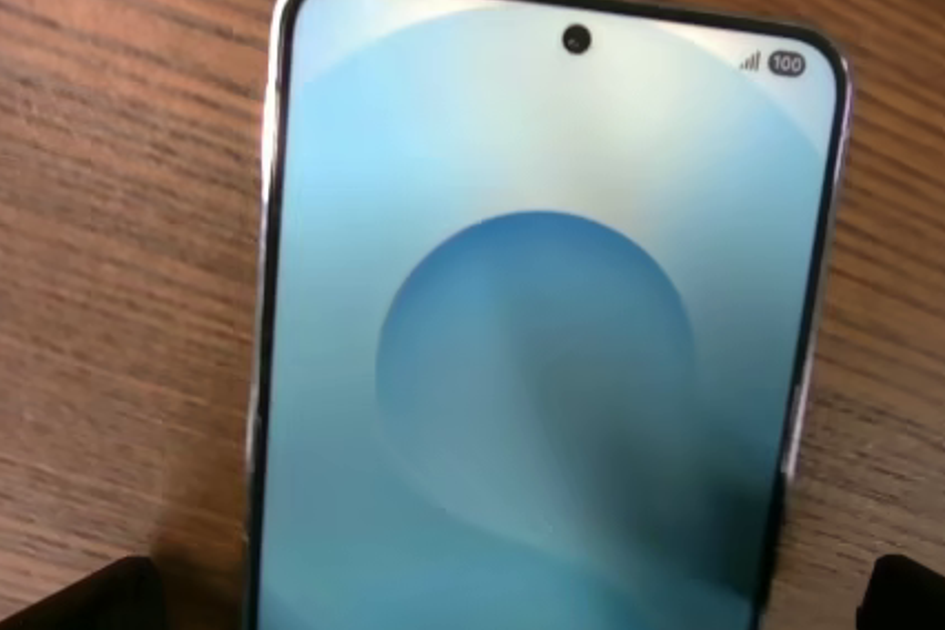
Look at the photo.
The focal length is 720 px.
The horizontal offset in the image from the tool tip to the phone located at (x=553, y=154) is 0.6 cm right.
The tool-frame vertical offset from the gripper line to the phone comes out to 5.3 cm up.
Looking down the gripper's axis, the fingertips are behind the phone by 2.5 cm.
